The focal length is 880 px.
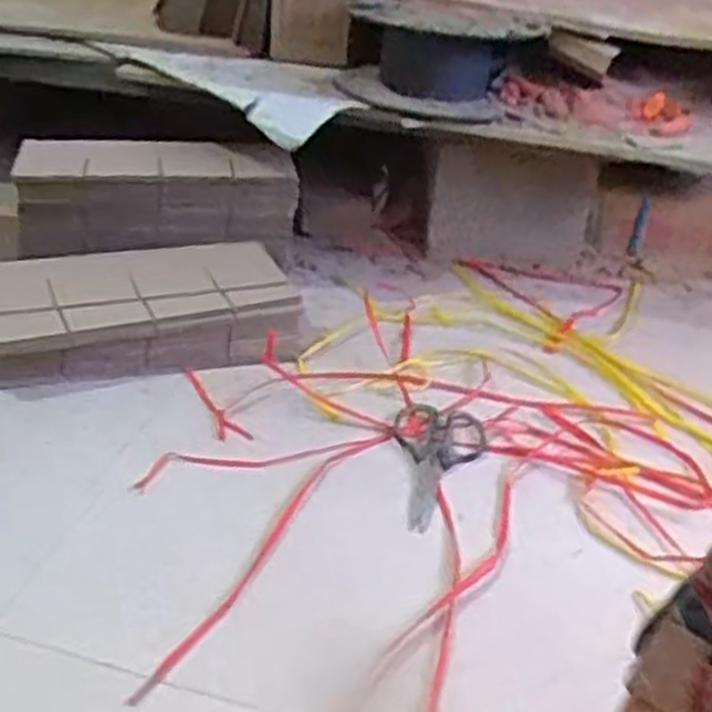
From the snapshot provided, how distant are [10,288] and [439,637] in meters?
0.574

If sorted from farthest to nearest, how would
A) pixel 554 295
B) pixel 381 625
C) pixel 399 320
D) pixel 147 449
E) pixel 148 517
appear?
pixel 554 295 → pixel 399 320 → pixel 147 449 → pixel 148 517 → pixel 381 625

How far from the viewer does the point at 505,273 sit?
124.7 centimetres

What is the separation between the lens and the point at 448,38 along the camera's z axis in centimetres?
104.8

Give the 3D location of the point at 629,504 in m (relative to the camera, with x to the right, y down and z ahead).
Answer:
(0.256, 0.139, 0.827)

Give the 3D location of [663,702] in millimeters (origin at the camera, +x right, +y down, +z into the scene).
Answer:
(113, 127, 324)

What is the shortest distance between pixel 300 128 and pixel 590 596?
0.628m

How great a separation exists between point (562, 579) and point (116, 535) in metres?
0.378

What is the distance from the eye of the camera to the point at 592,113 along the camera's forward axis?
3.597ft

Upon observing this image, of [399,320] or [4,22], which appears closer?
[399,320]

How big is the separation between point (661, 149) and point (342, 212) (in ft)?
1.412

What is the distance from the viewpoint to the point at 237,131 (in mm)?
1166

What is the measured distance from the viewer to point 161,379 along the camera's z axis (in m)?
0.938

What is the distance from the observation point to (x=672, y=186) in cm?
125.4

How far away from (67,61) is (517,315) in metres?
0.725

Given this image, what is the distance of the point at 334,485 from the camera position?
0.816 m

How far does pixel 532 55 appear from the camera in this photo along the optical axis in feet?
3.604

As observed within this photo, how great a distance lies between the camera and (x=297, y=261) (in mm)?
1217

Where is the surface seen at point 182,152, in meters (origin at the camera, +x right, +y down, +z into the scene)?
(-0.234, -0.275, 1.183)

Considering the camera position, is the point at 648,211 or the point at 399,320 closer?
the point at 399,320

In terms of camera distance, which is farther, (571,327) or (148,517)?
(571,327)

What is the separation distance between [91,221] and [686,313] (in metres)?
0.770

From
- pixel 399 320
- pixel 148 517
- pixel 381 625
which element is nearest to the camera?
pixel 381 625
